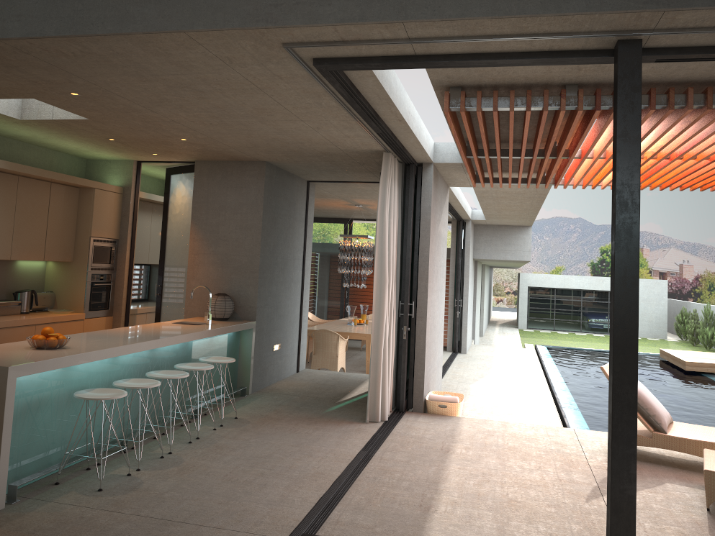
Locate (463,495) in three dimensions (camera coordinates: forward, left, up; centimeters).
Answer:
(493, -79, -170)

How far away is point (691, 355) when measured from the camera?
51.2 feet

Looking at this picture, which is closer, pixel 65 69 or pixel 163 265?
pixel 65 69

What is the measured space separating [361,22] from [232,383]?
5.61 m

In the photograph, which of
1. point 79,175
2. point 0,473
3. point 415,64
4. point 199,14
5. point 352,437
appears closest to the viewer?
point 199,14

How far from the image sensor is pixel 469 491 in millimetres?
5019

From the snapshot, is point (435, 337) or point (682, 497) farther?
point (435, 337)

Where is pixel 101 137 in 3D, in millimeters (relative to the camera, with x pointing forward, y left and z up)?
(7032, 2879, 1461)

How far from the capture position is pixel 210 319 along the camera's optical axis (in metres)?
7.41

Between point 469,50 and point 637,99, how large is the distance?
968 mm

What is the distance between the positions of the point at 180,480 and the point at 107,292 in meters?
4.28

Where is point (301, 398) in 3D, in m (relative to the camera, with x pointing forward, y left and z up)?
(7.97, 0.69, -1.60)

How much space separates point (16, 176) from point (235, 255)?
2667 millimetres

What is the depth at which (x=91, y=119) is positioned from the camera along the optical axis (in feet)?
20.0

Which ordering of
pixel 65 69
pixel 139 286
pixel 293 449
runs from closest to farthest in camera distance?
pixel 65 69, pixel 293 449, pixel 139 286

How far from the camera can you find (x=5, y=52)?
162 inches

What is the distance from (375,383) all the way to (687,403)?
650 centimetres

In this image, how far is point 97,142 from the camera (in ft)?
24.0

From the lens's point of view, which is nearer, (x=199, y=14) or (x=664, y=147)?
(x=199, y=14)

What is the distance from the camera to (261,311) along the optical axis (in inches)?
327

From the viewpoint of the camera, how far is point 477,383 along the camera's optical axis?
1165 centimetres

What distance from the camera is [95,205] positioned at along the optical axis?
8.03 meters

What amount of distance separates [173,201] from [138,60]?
499 centimetres
